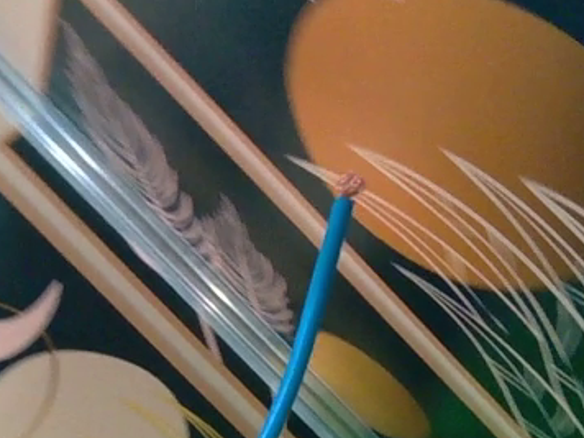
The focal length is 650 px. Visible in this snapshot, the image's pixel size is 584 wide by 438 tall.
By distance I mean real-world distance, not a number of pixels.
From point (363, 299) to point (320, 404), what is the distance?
0.257 m

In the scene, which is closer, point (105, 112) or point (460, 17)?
point (460, 17)

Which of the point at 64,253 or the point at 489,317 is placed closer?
the point at 489,317

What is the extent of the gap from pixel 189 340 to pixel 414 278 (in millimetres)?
351

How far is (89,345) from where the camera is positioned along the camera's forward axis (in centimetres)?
72.4

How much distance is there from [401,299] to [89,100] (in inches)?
15.01

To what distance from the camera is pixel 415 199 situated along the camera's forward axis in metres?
0.460

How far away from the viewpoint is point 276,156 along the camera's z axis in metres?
0.530

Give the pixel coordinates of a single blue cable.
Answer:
(299,361)

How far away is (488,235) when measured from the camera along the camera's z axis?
439 mm

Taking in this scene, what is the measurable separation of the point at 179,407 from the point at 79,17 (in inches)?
17.47

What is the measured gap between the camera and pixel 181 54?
52.0cm

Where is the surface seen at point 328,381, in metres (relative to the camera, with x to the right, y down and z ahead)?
(0.045, 0.198, 0.784)

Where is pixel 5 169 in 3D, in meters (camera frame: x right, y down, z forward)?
(-0.337, -0.059, 0.737)

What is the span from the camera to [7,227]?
2.362 ft

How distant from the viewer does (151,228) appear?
0.770 meters

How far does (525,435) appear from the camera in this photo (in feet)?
1.897

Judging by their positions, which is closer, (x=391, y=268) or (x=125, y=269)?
(x=391, y=268)
